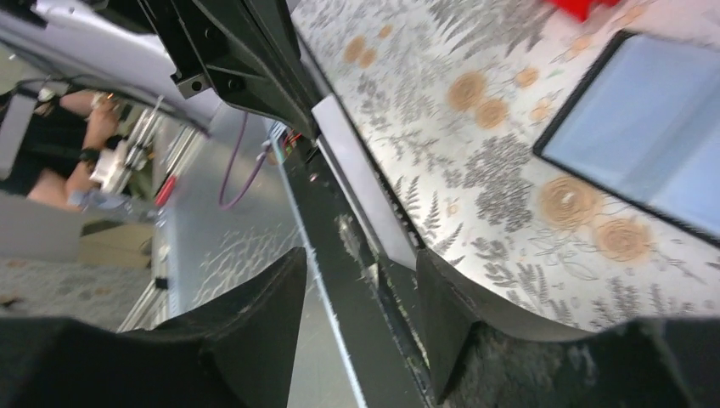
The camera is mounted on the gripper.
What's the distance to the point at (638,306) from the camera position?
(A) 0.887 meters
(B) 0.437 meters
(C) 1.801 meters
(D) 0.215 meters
(D)
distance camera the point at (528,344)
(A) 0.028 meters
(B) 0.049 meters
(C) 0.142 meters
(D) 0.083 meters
(B)
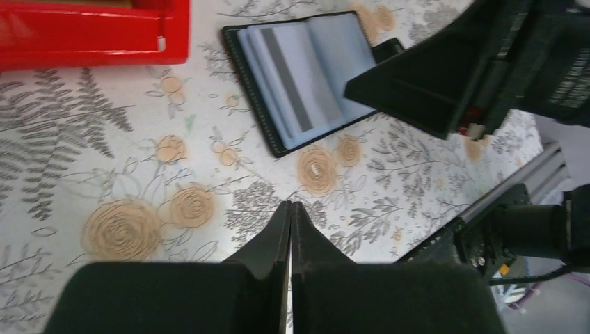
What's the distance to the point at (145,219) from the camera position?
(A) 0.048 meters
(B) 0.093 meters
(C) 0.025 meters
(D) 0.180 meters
(D)
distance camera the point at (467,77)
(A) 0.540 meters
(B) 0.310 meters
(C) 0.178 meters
(C)
